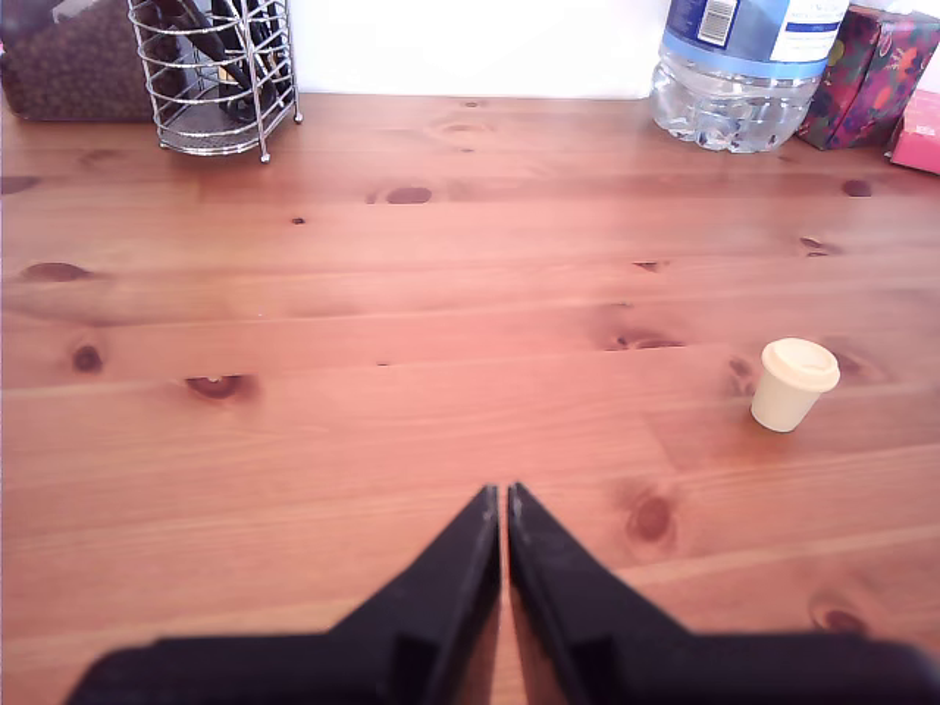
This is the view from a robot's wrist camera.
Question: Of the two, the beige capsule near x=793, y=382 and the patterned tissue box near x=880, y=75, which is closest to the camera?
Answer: Between the beige capsule near x=793, y=382 and the patterned tissue box near x=880, y=75, the lens is nearest to the beige capsule.

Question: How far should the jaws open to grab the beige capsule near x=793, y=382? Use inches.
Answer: The physical width of the beige capsule near x=793, y=382 comes out to 1.9 inches.

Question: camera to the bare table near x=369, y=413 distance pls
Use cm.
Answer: The camera is separated from the bare table near x=369, y=413 by 34.1 centimetres.

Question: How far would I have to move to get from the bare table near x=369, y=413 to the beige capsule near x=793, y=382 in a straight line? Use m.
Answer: The estimated distance from the beige capsule near x=793, y=382 to the bare table near x=369, y=413 is 0.213 metres.

